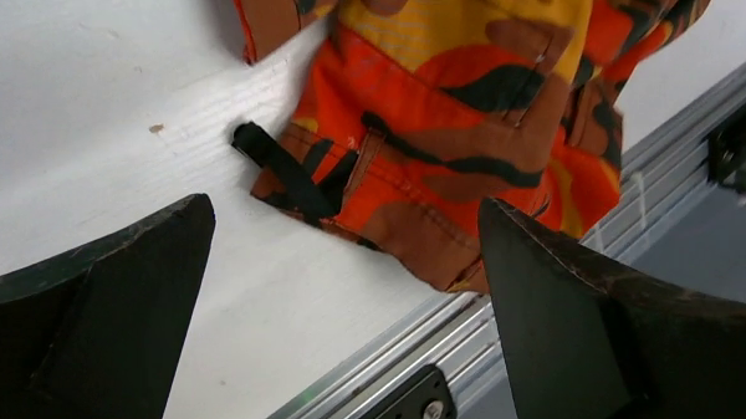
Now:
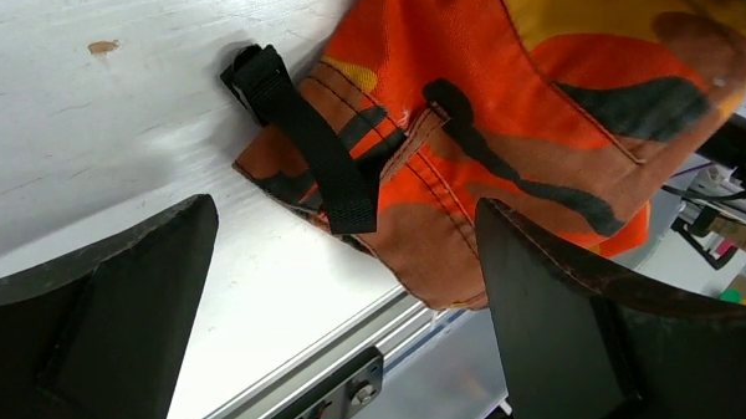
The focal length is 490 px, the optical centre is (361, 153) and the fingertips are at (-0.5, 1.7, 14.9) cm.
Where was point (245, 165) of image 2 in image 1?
[256, 192]
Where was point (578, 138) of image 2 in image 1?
[459, 121]
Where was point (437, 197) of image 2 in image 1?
[405, 193]
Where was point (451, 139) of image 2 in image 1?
[394, 148]
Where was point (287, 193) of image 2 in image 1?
[283, 203]
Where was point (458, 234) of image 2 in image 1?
[428, 218]
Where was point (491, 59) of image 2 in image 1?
[385, 87]
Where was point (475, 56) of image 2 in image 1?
[373, 89]
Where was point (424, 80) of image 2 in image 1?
[358, 115]
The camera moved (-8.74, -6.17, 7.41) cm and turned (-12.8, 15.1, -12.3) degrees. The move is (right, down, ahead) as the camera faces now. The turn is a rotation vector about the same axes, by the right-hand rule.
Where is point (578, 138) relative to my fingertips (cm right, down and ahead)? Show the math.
In image 1: (459, 121)
Lens distortion: small
Corrected for the turn = (459, 121) rotated by (12.8, -15.1, 12.3) degrees = (347, 18)
Shift in x = 347 - 578 = -231 px
Pixels from centre = 347 - 361 = -14 px
Depth = (focal length * move right - pixels from centre * move ahead) / shift = (490 * (-8.74) - (-14) * 7.41) / (-231) = (-4282.6 - (-103.74)) / (-231) = -4178.86 / (-231) = 18.1 cm
Right of the camera = (x - centre x) * depth / focal length = (578 - 361) * 18.1 / 490 = 8.0 cm
Down from the camera = (y - centre y) * depth / focal length = (138 - 153) * 18.1 / 490 = -0.6 cm
Offset = (right, down, depth) - fingertips = (8.0, -0.6, 18.1) - (-0.5, 1.7, 14.9) = (8.5, -2.3, 3.2) cm
Would the fingertips close on that exact spot? no
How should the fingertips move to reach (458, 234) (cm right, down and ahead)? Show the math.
In image 1: (428, 218)
Lens distortion: small
Corrected for the turn = (428, 218) rotated by (12.8, -15.1, 12.3) degrees = (295, 107)
Shift in x = 295 - 458 = -163 px
Pixels from centre = 295 - 361 = -66 px
Depth = (focal length * move right - pixels from centre * move ahead) / shift = (490 * (-8.74) - (-66) * 7.41) / (-163) = (-4282.6 - (-489.06)) / (-163) = -3793.54 / (-163) = 23.3 cm
Right of the camera = (x - centre x) * depth / focal length = (458 - 361) * 23.3 / 490 = 4.6 cm
Down from the camera = (y - centre y) * depth / focal length = (234 - 153) * 23.3 / 490 = 3.9 cm
Offset = (right, down, depth) - fingertips = (4.6, 3.9, 23.3) - (-0.5, 1.7, 14.9) = (5.1, 2.2, 8.4) cm
Would the fingertips close on that exact spot? no
